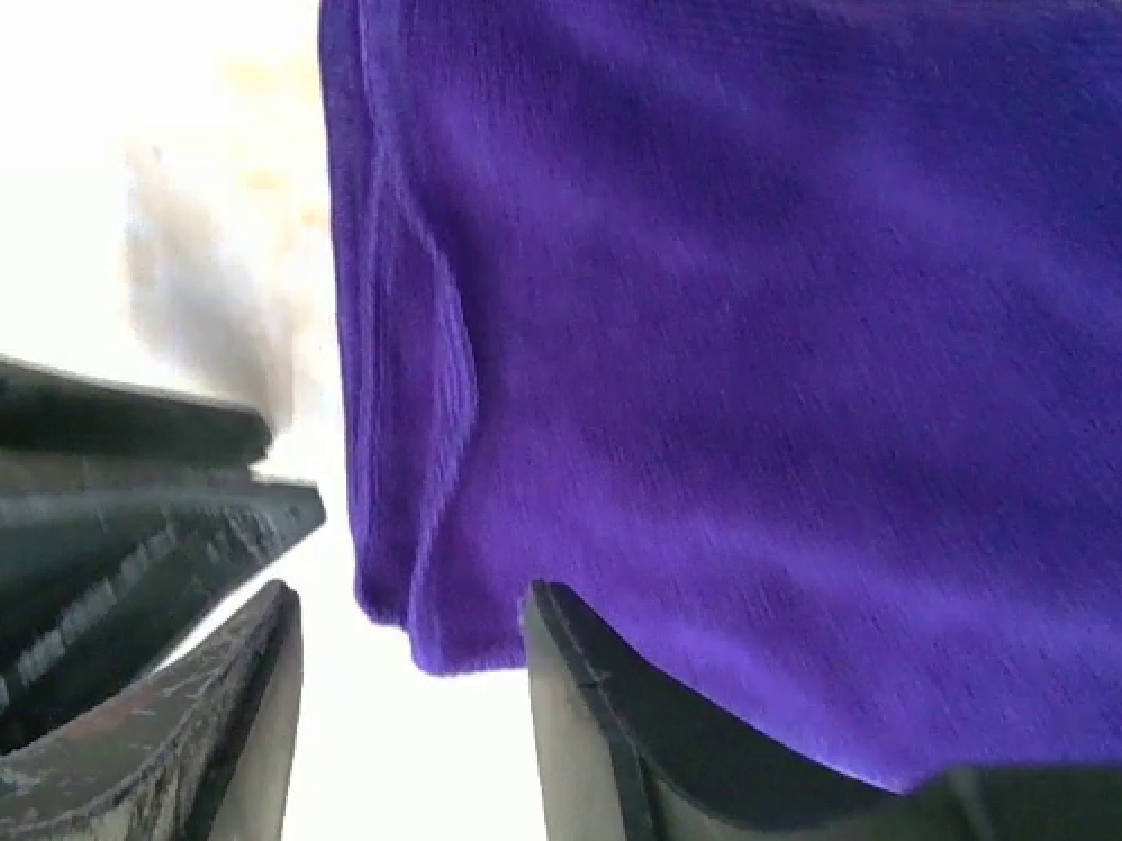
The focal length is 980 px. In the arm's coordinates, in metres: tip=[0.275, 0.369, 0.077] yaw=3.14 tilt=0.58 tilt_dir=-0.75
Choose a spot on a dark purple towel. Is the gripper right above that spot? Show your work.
Dark purple towel: at (871, 275)
Where the gripper would land: (523, 475)
Offset right in the image: about 0.053 m
Offset up in the image: about 0.045 m
Image right, in the arm's axes = (cos(yaw), sin(yaw)) = (cos(3.14), sin(3.14)) = (-1.000, 0.002)
Image up, in the arm's axes = (-sin(yaw), cos(yaw)) = (-0.002, -1.000)
Move = offset right * image right + offset up * image up = 0.053 * (-1.000, 0.002) + 0.045 * (-0.002, -1.000) = (-0.053, -0.045) m
New position = tip + move = (0.275, 0.369) + (-0.053, -0.045) = (0.222, 0.324) m
Distance to move = sqrt((-0.053)^2 + (-0.045)^2) = 0.070 m
Lined up (within 0.02 m)? 0.070 >= 0.02, so no
